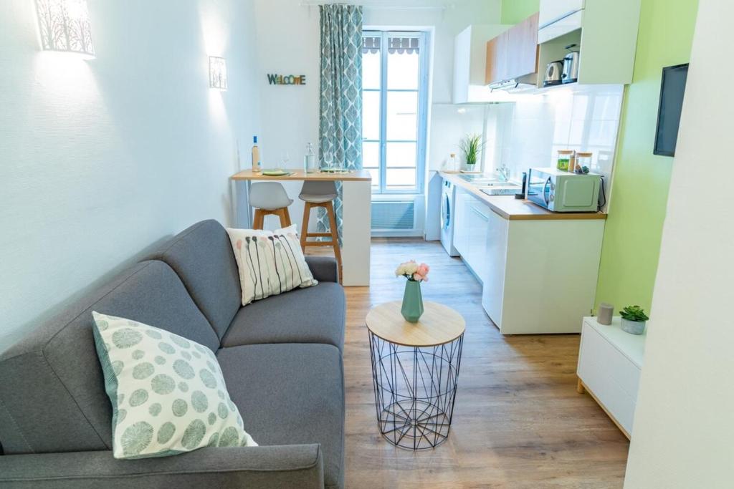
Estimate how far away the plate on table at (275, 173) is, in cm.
412.1
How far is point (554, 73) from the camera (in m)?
3.23
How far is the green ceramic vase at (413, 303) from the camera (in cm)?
219.7
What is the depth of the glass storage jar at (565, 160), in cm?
336.3
